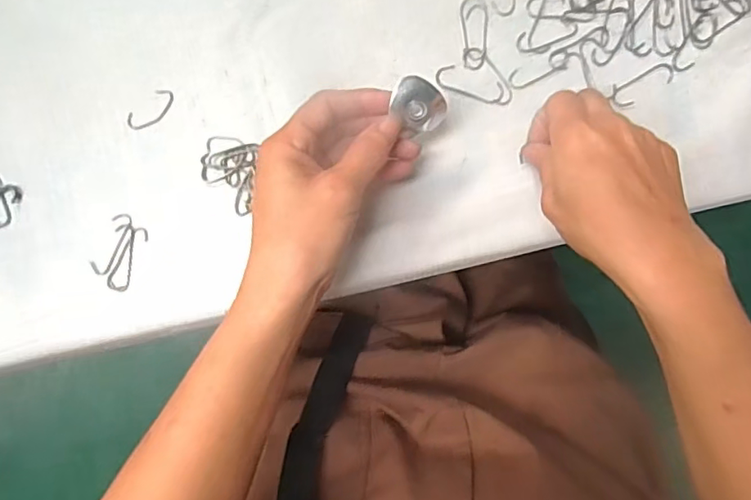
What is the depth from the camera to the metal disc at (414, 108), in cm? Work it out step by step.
Edge pixels: (397, 83), (439, 125)
Physical span across the line of sight: about 3.3 cm
Span in pixels = sqrt((439 - 397)^2 + (125 - 83)^2) = 59 px
Focal length: about 550 px
Distance = focal length * physical span / span in pixels = 550 * 3.3 / 59 = 30.8 cm
